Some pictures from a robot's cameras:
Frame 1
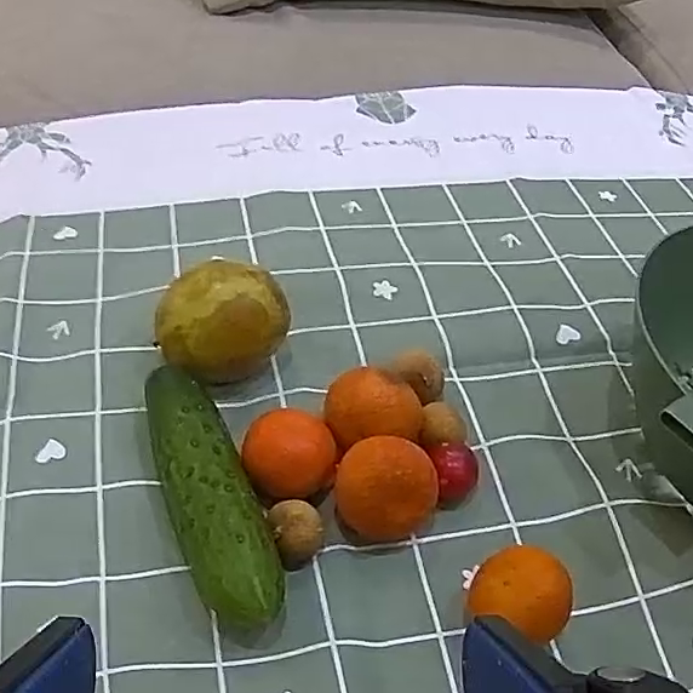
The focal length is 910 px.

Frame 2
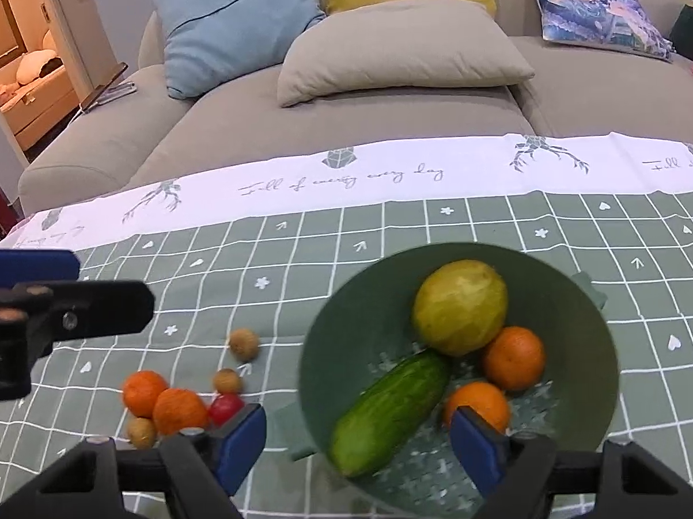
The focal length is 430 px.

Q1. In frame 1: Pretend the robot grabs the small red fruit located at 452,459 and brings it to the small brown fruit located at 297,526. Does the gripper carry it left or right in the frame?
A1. Left

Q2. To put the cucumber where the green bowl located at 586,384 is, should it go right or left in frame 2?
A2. Right

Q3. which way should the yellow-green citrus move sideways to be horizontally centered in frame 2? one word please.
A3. Left

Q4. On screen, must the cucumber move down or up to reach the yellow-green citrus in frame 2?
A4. Up

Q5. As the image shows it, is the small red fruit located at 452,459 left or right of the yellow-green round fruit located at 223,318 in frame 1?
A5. Right

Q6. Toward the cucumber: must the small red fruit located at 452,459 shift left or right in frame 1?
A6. Left

